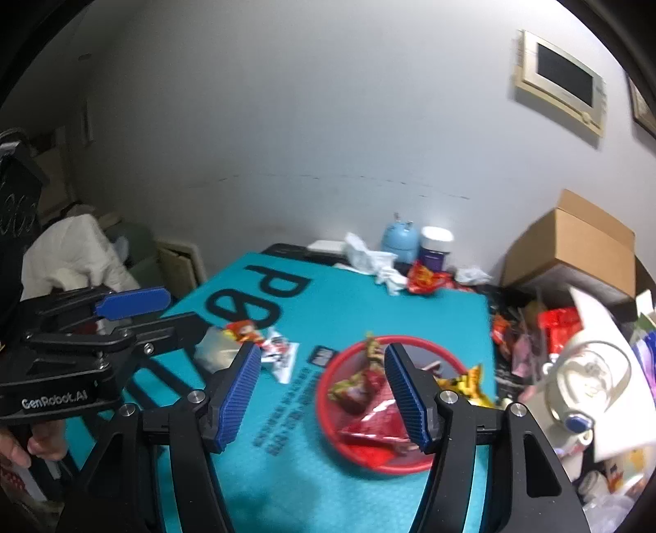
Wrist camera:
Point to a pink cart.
No pink cart visible
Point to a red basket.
322,396
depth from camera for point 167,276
About 44.4 in
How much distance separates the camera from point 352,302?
About 18.2 in
